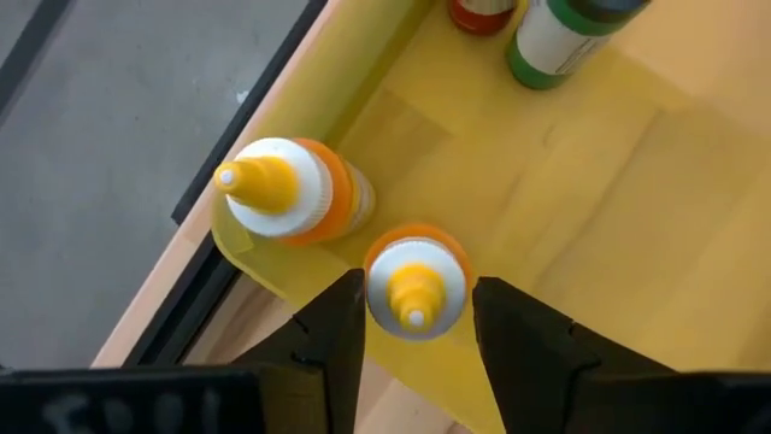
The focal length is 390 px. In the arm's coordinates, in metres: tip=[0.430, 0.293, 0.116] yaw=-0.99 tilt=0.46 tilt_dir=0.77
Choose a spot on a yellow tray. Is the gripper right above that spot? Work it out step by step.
Yellow tray: at (578, 206)
Going straight down, the gripper lands at: (424, 288)
Gap right in the image ~ 0.077 m
Gap up in the image ~ 0.035 m
Image right, in the arm's axes = (cos(yaw), sin(yaw)) = (cos(-0.99), sin(-0.99)) = (0.549, -0.836)
Image up, in the arm's axes = (-sin(yaw), cos(yaw)) = (0.836, 0.549)
Move = gap right * image right + gap up * image up = 0.077 * (0.549, -0.836) + 0.035 * (0.836, 0.549) = (0.072, -0.045) m
New position = tip + move = (0.430, 0.293) + (0.072, -0.045) = (0.502, 0.248) m
Distance to move = sqrt(0.072**2 + (-0.045)**2) = 0.085 m
Lined up (within 0.02 m)? 0.085 >= 0.02, so no
